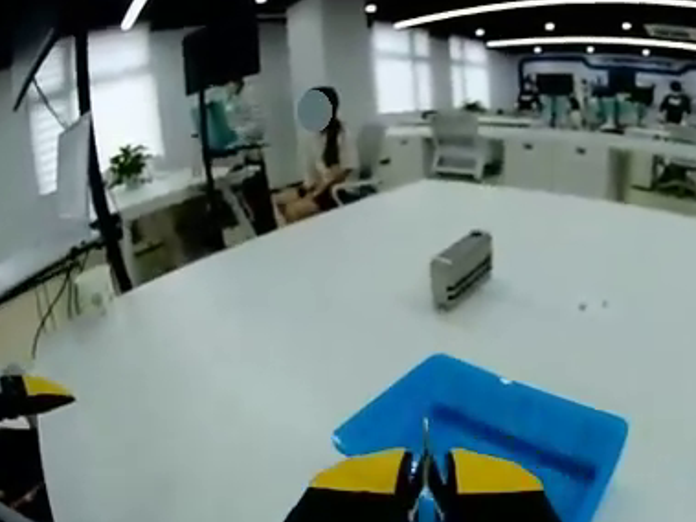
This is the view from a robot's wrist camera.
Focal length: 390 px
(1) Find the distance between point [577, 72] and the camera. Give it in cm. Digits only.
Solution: 463.8
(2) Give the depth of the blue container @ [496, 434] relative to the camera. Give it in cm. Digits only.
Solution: 26.9
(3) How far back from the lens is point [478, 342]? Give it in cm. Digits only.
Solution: 39.5
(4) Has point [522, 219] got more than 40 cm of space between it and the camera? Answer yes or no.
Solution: yes
